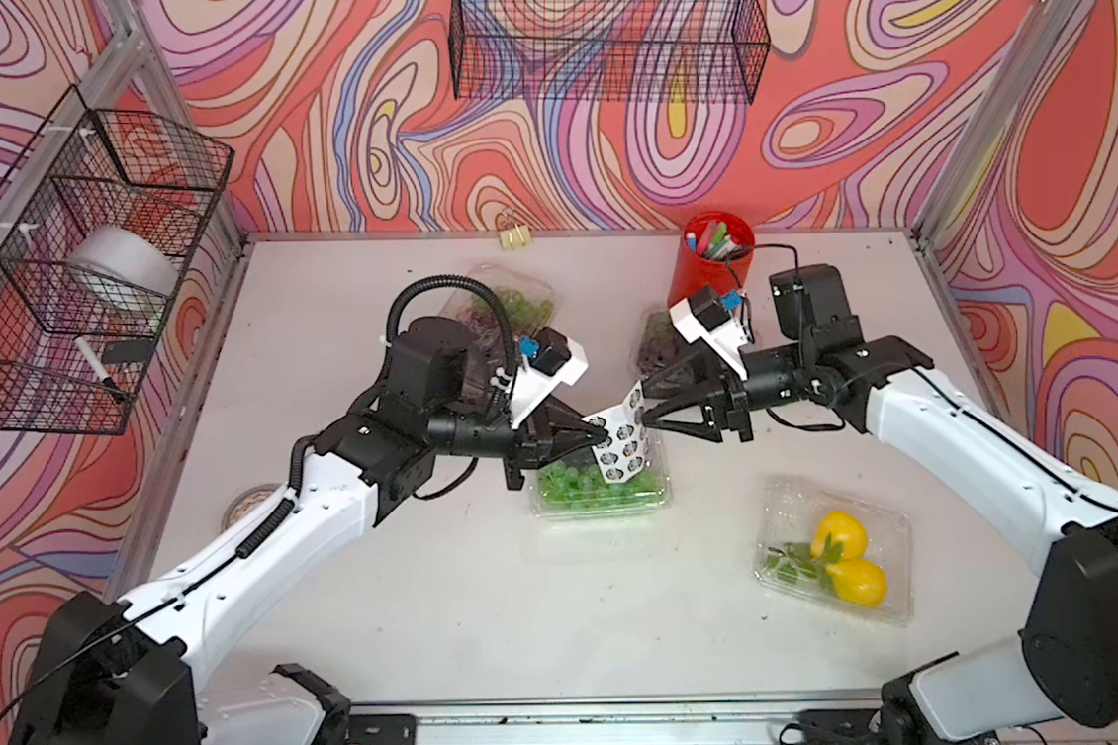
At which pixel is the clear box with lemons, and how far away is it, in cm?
(810, 547), 85.1 cm
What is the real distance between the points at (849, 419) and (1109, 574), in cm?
22.1
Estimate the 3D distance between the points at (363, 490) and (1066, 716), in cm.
49.5
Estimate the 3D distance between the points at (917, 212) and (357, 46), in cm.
94.8
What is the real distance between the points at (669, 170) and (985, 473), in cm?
76.2
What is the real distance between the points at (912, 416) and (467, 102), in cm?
76.5
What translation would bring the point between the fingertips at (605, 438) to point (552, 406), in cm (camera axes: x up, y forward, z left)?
3.6, -2.9, 5.3
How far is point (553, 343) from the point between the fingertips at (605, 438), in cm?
14.4
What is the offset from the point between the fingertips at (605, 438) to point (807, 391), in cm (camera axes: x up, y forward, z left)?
5.3, -4.8, -18.2
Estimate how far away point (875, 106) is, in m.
1.095
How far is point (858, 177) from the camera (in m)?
1.189
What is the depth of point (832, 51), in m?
1.026
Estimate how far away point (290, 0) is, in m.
0.950
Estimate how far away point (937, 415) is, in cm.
55.7
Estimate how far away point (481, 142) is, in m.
1.120
